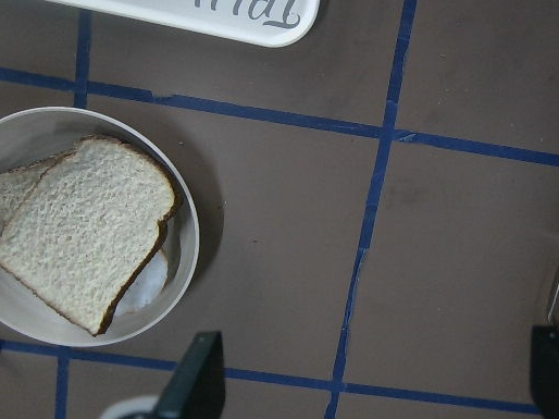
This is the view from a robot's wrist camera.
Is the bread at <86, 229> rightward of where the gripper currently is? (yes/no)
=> No
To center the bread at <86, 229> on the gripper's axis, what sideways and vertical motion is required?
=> 20.7 cm to the left, then 2.4 cm down
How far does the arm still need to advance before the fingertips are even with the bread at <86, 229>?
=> 23.2 cm
